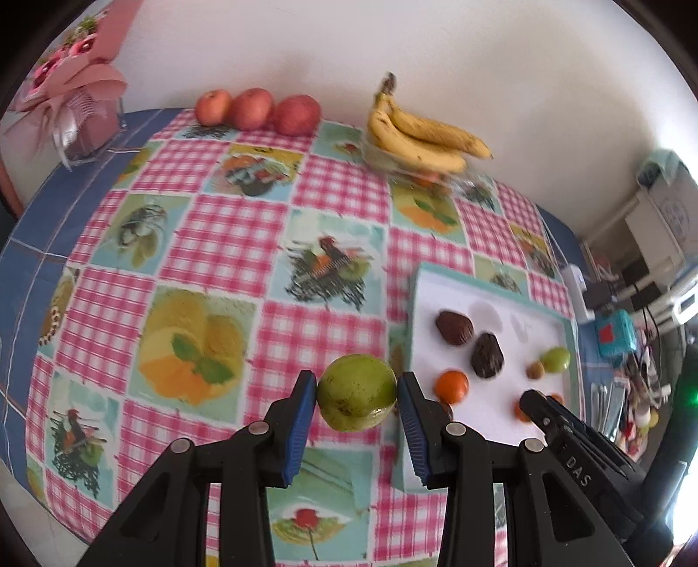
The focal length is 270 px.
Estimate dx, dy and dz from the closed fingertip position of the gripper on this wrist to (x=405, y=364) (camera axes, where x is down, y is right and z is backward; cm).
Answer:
(2.0, 4.9, -11.7)

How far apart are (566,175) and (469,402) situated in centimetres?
57.2

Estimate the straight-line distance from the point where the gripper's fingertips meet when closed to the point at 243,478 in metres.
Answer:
0.08

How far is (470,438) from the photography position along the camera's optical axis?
0.07 metres

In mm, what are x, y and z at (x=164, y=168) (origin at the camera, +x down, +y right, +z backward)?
(-199, -271, -275)

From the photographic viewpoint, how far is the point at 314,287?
0.27 meters

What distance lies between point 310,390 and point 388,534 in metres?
0.20

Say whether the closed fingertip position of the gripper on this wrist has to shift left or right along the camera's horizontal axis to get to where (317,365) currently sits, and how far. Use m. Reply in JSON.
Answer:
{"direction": "left", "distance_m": 0.032}

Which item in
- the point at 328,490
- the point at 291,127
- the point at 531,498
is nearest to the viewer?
the point at 531,498

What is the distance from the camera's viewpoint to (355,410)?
0.11m

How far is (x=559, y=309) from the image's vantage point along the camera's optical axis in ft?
1.19

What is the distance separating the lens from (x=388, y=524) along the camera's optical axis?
7.35 inches

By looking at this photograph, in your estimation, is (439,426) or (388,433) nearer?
(439,426)

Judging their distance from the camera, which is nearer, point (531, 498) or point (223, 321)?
point (531, 498)

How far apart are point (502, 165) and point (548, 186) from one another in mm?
143

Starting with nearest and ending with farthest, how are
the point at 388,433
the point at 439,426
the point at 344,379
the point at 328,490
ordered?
the point at 439,426 < the point at 344,379 < the point at 328,490 < the point at 388,433

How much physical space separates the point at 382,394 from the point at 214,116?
0.48 m

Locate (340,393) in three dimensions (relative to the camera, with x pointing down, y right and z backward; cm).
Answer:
(3.6, -0.6, -10.8)

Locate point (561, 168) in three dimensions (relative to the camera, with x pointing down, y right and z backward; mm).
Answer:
(-312, 468, -407)

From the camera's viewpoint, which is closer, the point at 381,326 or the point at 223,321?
the point at 223,321

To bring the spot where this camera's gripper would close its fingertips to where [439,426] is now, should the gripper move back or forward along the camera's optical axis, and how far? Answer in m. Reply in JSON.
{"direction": "back", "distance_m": 0.056}

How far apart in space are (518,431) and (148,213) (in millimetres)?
530

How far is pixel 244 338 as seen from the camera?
0.751 ft

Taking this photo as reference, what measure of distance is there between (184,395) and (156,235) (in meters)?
0.19

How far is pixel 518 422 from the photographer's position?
0.859 feet

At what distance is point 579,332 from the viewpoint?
0.36m

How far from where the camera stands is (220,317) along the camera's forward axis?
0.23 m
